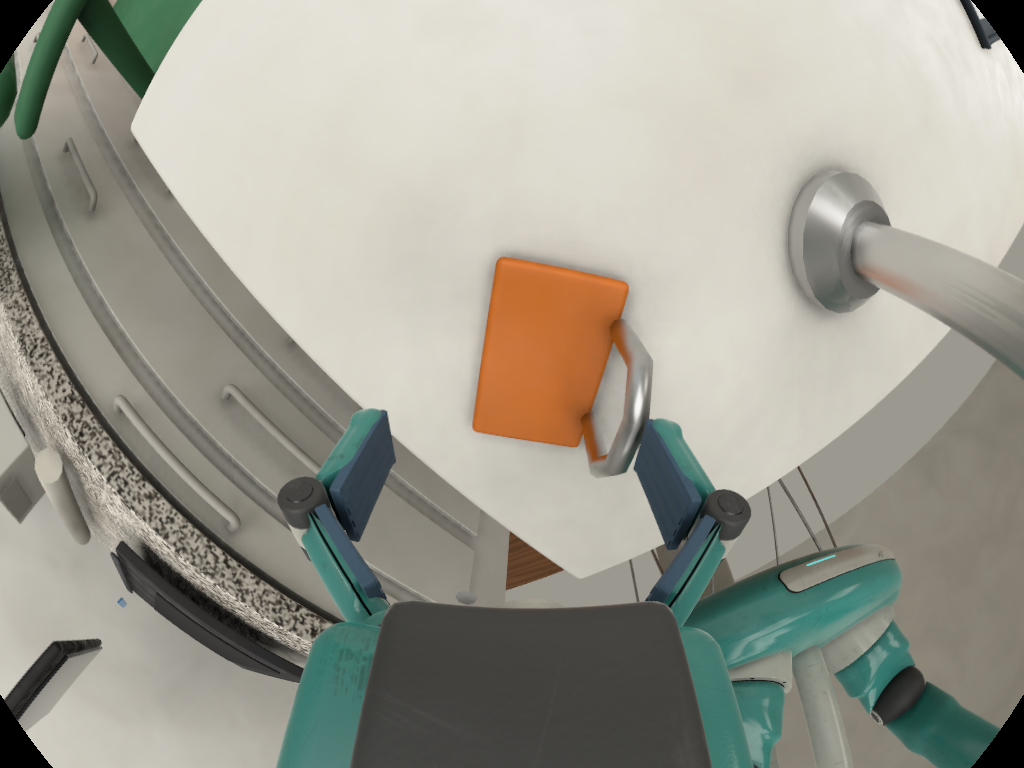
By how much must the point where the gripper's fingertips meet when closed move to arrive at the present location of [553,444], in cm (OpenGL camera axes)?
(2.5, -1.7, -9.2)

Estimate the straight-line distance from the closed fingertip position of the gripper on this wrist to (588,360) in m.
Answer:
0.080

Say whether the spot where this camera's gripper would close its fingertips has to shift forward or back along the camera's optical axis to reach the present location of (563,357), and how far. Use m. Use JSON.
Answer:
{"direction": "forward", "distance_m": 0.060}

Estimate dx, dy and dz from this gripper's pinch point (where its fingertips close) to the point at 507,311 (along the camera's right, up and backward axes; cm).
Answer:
(-0.4, 5.9, -4.8)

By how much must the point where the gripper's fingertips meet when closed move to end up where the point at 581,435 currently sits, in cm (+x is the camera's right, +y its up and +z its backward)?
(4.2, -1.1, -8.7)

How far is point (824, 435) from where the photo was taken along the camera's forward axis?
8.83 inches

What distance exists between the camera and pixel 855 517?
1486mm

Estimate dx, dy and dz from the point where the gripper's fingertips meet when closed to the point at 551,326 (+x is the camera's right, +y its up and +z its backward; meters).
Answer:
(0.019, 0.052, -0.051)

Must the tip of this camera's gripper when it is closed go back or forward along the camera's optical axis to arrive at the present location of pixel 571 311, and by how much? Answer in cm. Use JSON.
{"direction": "forward", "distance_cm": 4.6}

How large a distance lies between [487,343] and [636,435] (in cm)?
9.3

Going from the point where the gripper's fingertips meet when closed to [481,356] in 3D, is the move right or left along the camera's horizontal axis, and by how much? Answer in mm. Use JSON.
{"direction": "left", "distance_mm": 19}

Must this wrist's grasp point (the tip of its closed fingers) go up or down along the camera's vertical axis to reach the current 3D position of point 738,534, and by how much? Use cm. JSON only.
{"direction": "down", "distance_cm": 2.1}

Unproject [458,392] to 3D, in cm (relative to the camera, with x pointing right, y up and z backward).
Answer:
(-3.3, -0.5, -21.8)

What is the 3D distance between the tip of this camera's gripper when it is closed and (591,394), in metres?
0.085

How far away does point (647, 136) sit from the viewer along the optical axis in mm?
139

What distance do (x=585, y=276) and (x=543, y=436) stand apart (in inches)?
3.98

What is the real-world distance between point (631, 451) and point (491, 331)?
94 mm

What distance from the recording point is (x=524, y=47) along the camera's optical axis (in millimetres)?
120

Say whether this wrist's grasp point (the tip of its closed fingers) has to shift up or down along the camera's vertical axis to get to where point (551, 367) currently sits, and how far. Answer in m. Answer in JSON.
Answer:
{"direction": "up", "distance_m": 0.031}

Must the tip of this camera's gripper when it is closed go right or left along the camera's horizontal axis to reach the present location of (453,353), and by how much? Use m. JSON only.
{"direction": "left", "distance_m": 0.035}
